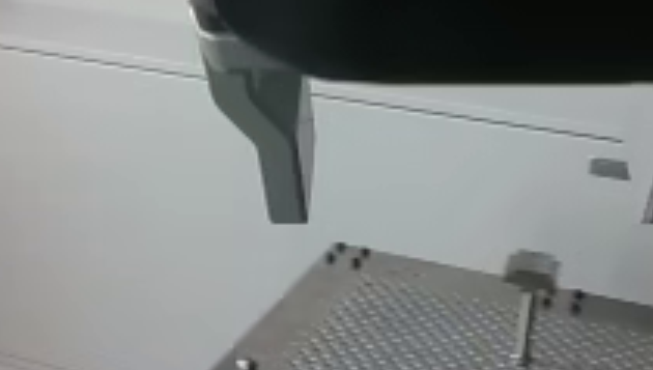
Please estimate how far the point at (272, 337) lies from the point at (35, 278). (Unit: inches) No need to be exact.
roughly 46 in
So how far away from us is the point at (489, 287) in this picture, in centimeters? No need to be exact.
roughly 100 cm
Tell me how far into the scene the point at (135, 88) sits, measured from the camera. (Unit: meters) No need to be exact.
roughly 1.67 m
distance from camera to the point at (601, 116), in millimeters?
roughly 1451 mm
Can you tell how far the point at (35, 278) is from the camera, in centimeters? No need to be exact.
roughly 194 cm
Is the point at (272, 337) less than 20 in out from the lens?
no
